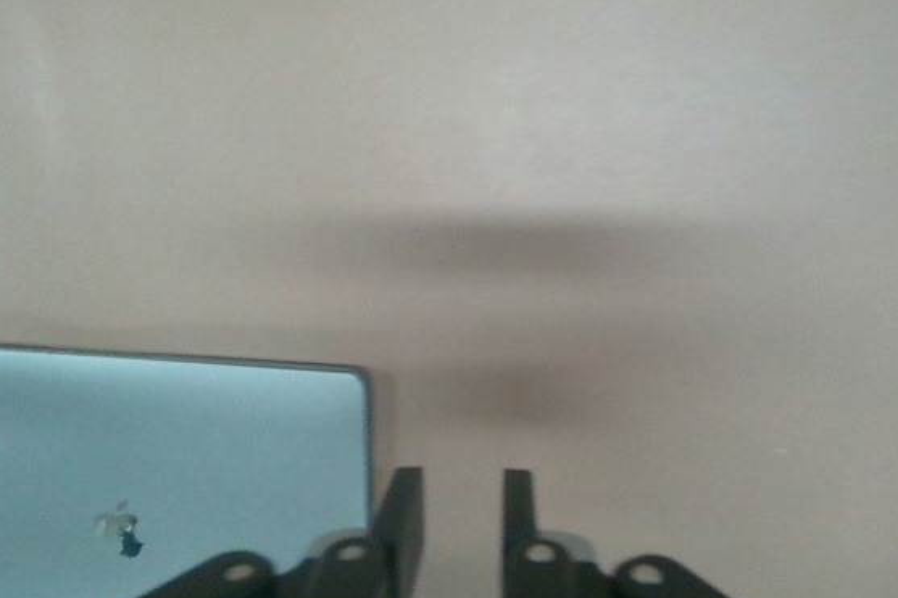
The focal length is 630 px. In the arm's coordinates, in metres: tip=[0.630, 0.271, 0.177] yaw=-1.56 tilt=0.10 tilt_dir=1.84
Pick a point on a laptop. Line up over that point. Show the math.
Laptop: at (139, 465)
Spot straight below the gripper: (517, 345)
Gap right in the picture ~ -0.221 m
Gap up in the picture ~ -0.073 m
Picture right, in the arm's axes = (cos(yaw), sin(yaw)) = (cos(-1.56), sin(-1.56)) = (0.011, -1.000)
Picture up, in the arm's axes = (-sin(yaw), cos(yaw)) = (1.000, 0.011)
Move = gap right * picture right + gap up * picture up = -0.221 * (0.011, -1.000) + (-0.073) * (1.000, 0.011) = (-0.075, 0.220) m
Target = tip + move = (0.630, 0.271) + (-0.075, 0.220) = (0.555, 0.491) m
Length of the move = sqrt((-0.075)**2 + 0.220**2) = 0.232 m
Lined up already (within 0.02 m)? 0.232 >= 0.02, so no
